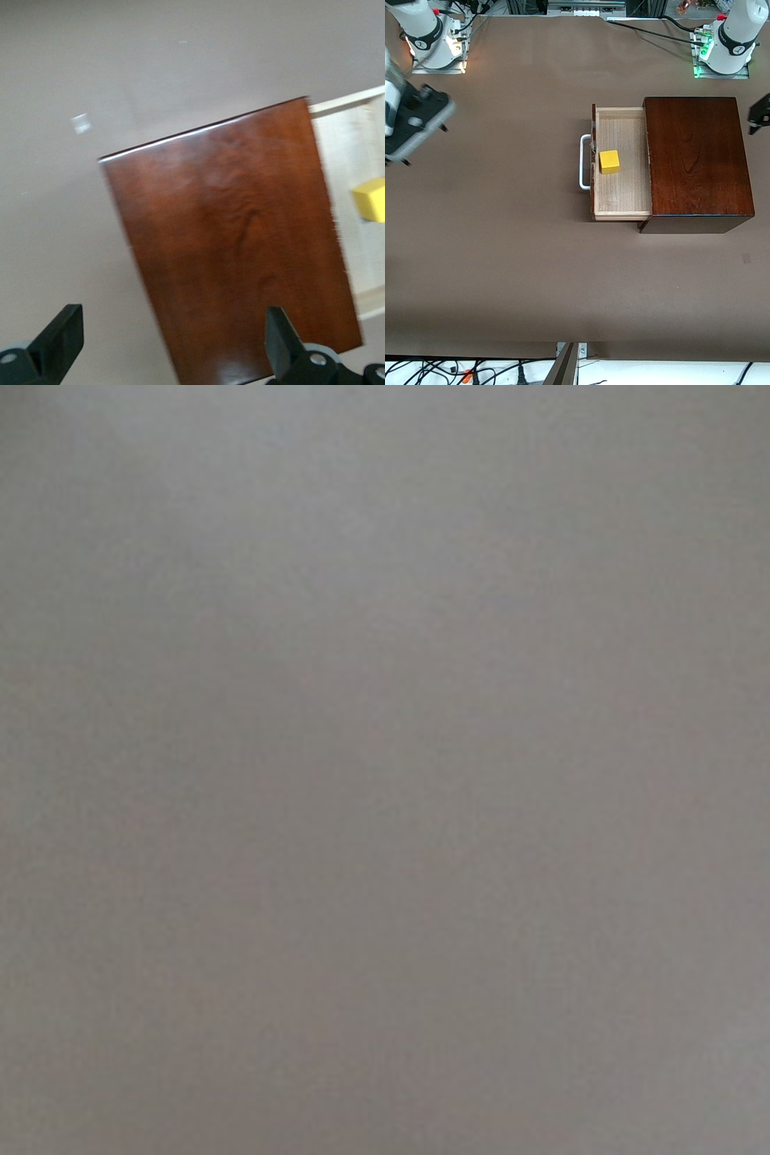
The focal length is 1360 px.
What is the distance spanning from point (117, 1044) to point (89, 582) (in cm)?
20.4

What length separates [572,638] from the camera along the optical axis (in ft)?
1.957

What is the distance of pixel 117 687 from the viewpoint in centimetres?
59.8

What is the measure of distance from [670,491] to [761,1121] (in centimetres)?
28.6

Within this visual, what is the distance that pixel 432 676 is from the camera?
59.7cm

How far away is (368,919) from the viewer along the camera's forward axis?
0.602 metres

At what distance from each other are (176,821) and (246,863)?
3.6cm

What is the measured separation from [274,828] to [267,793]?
16 millimetres

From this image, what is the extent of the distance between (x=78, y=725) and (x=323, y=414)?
0.170 m

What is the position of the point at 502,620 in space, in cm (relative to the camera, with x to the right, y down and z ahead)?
(5.1, -6.4, 59.6)

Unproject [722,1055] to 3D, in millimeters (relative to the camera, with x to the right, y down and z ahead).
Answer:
(154, 130, 605)

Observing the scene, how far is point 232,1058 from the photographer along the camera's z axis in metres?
0.605

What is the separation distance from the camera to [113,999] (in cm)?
60.4

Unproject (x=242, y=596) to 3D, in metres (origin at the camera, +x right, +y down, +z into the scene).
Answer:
(-0.061, -0.074, 0.596)

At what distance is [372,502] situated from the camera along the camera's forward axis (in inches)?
23.38

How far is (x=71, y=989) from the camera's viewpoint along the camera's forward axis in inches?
23.78

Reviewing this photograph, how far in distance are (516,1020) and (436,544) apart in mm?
213

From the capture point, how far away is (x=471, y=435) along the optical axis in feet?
1.944
